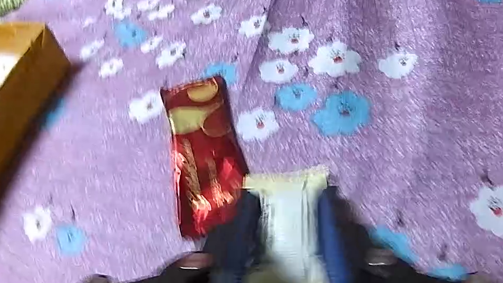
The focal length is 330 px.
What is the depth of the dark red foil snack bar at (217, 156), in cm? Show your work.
True size ~ 3.2 cm
Edges: (173, 162), (242, 153)
Apparent size = sqrt((242 - 173)**2 + (162 - 153)**2) = 70 px
Depth = focal length * true size / apparent size = 330 * 3.2 / 70 = 15.1 cm
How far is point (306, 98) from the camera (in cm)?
15.9
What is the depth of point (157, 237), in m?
0.13
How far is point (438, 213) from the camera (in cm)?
11.5
